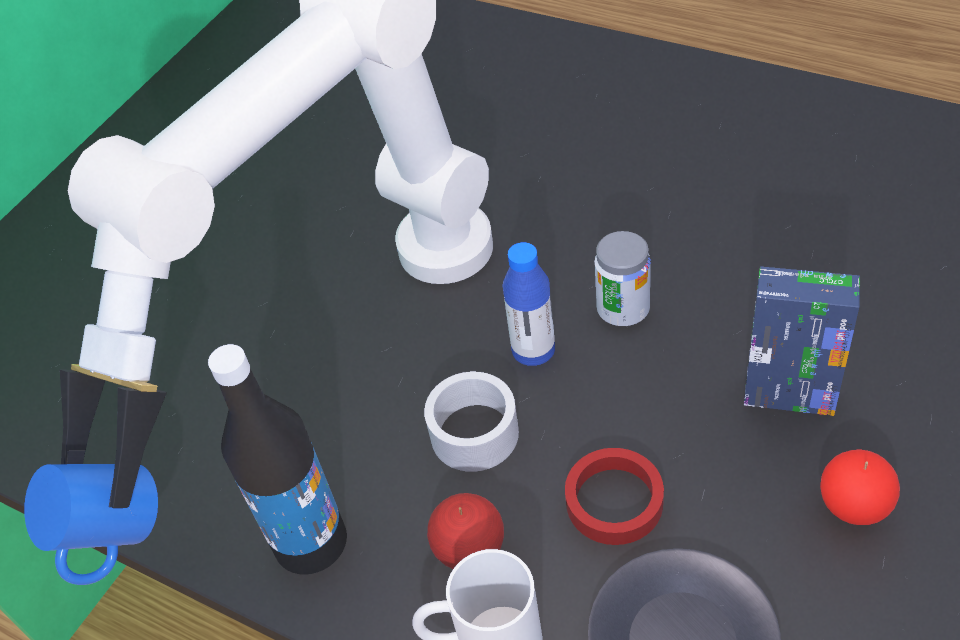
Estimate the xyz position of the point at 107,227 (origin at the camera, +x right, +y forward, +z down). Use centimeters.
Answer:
(-33.6, 99.9, -8.3)

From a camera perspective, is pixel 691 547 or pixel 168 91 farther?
pixel 168 91

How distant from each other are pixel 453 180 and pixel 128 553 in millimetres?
524

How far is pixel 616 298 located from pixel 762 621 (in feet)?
1.256

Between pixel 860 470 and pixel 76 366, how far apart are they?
747 mm

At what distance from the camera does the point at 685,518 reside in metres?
1.097

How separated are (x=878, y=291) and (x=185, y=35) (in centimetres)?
109.5

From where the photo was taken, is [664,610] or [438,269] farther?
[438,269]

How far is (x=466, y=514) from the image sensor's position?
104.8 cm

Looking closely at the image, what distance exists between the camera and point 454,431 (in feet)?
3.918

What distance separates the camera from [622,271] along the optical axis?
118.9 centimetres

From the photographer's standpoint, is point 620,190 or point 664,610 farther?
point 620,190

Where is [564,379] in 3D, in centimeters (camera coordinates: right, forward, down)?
(9.3, 122.3, 6.6)

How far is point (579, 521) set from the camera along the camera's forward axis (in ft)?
3.555

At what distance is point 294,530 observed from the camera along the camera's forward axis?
1.037 m

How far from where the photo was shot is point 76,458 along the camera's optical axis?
1056 millimetres

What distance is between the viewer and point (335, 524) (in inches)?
42.64
